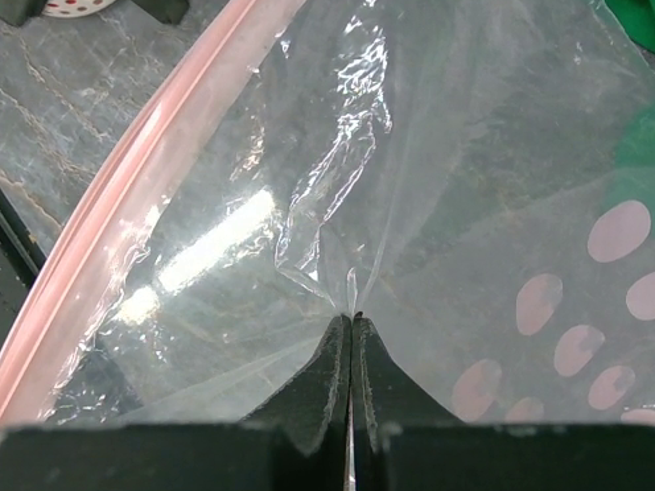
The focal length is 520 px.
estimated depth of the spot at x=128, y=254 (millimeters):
135
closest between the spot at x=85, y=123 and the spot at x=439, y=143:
spot at x=439, y=143
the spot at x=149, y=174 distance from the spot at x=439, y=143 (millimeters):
208
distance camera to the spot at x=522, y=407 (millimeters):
292
